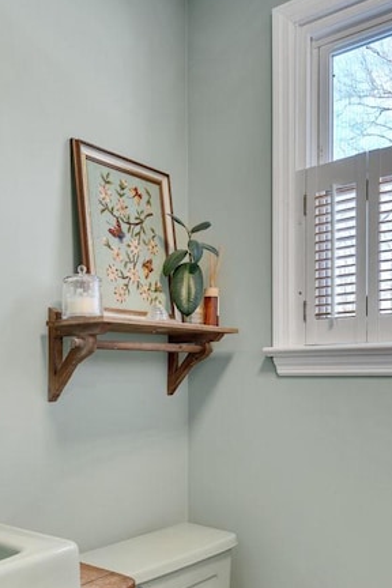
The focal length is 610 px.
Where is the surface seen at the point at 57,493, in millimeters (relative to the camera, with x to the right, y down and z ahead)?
(-393, 570, 1636)

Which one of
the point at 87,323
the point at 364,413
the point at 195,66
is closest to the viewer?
the point at 87,323

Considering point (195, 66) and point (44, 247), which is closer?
point (44, 247)

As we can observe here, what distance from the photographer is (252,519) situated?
78.5 inches

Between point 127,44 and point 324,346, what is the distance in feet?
3.81

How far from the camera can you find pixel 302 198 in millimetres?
2053

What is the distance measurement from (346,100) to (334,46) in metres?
0.18

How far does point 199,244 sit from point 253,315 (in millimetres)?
300

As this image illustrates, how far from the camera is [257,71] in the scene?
7.19 feet

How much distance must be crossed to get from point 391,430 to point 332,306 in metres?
0.42

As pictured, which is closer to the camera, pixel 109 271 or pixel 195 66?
pixel 109 271

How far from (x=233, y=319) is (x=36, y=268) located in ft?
2.48

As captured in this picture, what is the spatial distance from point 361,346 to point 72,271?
0.87 m

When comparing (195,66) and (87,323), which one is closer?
(87,323)

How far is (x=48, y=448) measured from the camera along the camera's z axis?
163 cm

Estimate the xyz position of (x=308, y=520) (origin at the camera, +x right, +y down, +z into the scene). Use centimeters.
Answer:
(35, 72, 189)

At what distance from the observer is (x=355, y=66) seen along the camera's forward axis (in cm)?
212

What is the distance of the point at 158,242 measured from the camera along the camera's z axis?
210 centimetres

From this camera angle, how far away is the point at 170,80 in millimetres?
2289

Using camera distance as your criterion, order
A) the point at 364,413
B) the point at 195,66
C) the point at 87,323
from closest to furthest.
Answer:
the point at 87,323
the point at 364,413
the point at 195,66

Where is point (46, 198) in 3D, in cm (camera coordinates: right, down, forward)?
(-42, -26, 173)

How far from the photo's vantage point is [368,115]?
6.72 ft

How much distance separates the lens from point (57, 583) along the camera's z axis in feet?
3.34
